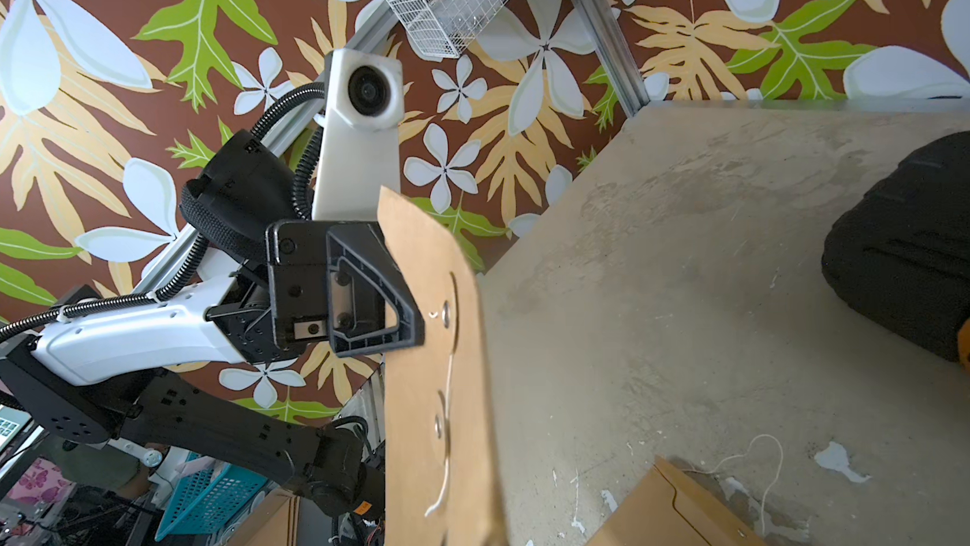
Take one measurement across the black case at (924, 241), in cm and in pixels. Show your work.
True size ≈ 15.3 cm
Endpoints: (924, 146), (924, 348)
Size in the image = 348 - 146 = 202 px
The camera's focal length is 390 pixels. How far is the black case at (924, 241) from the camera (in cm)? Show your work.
Depth = focal length * true size / size in the image = 390 * 15.3 / 202 = 29.5 cm
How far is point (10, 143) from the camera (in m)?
0.518
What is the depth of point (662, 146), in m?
0.652
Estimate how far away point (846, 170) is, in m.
0.418
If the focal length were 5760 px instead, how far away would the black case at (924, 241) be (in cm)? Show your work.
Depth = focal length * true size / size in the image = 5760 * 15.3 / 202 = 436.3 cm
